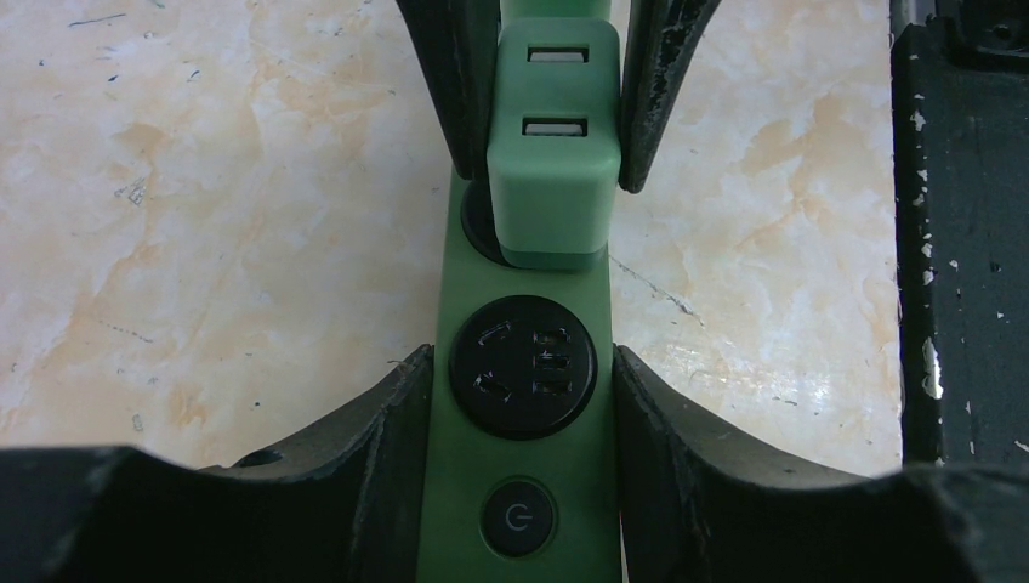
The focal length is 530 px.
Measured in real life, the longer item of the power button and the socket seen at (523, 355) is the socket.
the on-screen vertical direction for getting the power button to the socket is up
